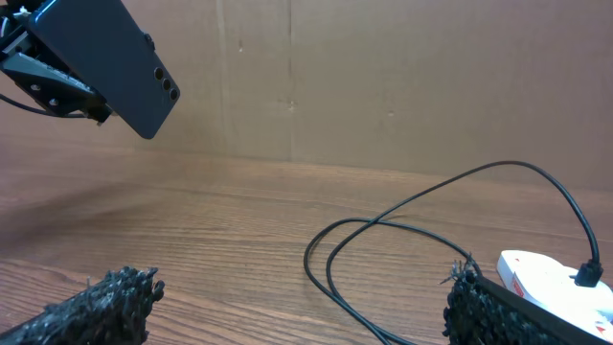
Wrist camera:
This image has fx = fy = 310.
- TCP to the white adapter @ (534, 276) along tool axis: 151 mm
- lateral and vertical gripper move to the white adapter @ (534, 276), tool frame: right by 216 mm / down by 138 mm
